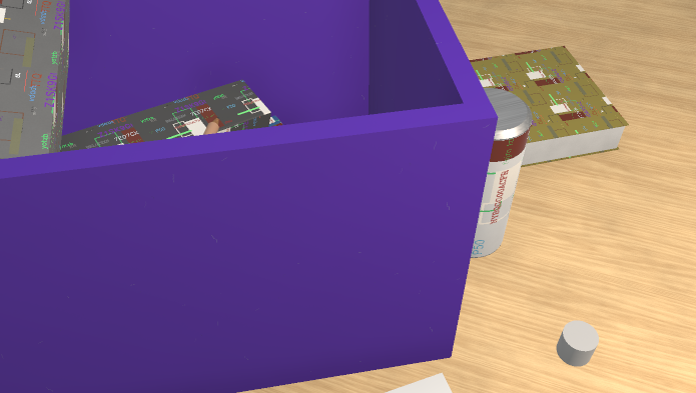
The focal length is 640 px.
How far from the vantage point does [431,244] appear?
0.35 metres

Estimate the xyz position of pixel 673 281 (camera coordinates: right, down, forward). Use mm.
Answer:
(251, 66, 492)

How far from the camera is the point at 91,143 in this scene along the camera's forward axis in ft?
1.48

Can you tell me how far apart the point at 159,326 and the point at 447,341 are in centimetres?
18.9

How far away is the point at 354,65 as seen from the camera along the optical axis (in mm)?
559

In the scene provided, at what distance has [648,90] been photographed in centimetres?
65.3

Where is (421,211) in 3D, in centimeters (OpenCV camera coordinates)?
(3.8, 0.8, 33.1)

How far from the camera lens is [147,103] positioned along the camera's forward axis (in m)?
0.55

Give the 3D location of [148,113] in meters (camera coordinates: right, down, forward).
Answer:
(-0.149, -0.062, 0.479)

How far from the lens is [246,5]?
0.50 m

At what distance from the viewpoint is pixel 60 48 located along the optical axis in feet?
1.22

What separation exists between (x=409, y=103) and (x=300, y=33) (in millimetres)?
154

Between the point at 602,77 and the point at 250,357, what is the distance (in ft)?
1.57

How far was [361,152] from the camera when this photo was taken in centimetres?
29.3

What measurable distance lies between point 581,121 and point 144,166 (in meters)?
0.42

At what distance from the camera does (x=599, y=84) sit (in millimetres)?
661

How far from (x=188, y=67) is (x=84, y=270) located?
0.26m
